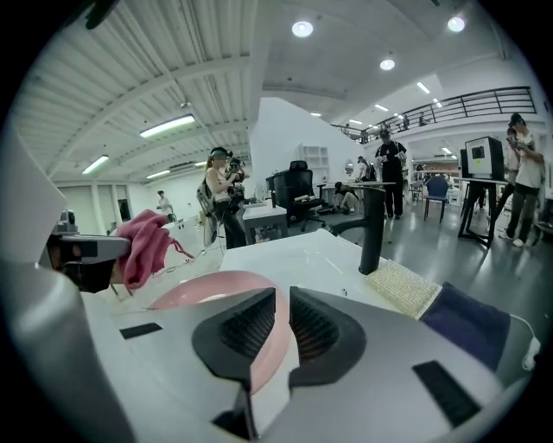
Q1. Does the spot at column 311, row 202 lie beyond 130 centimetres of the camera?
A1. yes

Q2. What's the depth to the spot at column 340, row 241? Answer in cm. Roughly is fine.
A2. It's 42 centimetres away.

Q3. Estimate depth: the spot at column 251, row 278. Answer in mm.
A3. I'd estimate 254 millimetres.

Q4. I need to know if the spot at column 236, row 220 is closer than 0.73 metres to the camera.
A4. no

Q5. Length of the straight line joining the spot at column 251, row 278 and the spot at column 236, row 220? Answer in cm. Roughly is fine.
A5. Roughly 140 centimetres in a straight line.

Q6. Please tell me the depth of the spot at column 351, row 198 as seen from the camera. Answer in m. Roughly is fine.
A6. 2.92 metres.

